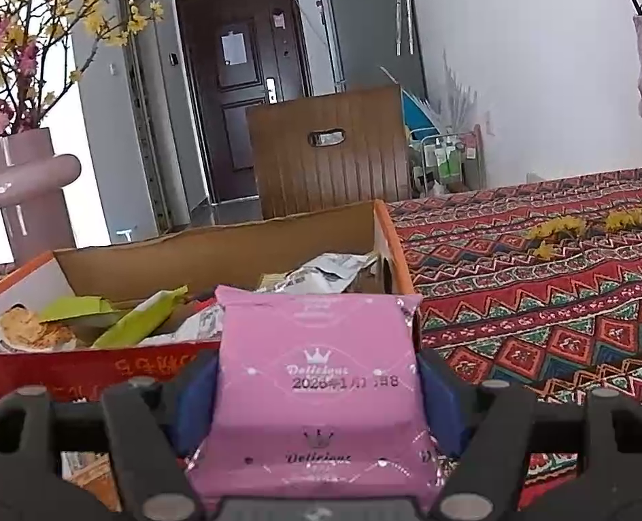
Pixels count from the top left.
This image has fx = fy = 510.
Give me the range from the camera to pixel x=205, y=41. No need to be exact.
442 cm
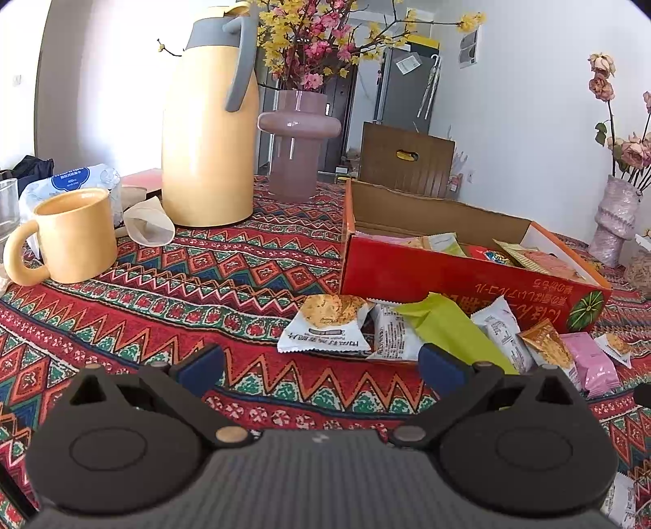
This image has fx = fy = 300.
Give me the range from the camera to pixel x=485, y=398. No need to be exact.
7 cm
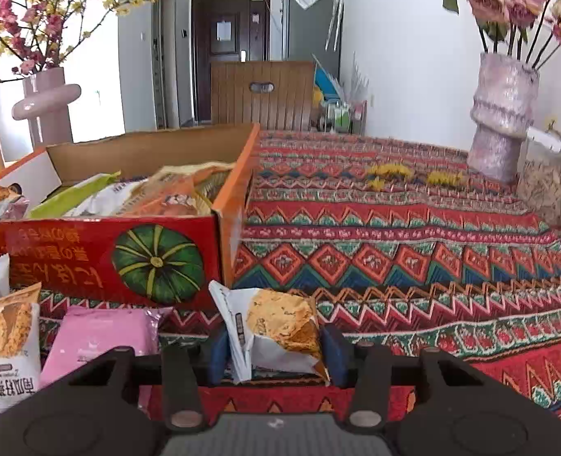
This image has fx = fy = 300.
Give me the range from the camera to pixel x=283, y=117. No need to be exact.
110 cm
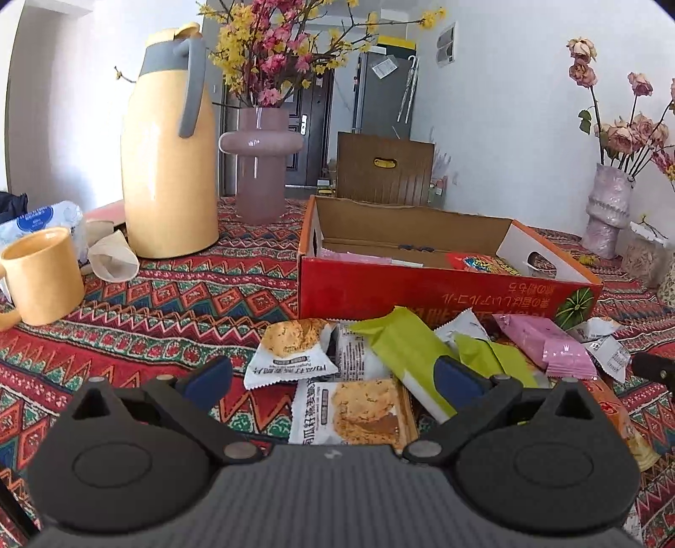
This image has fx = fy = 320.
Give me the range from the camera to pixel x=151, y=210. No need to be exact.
34 cm
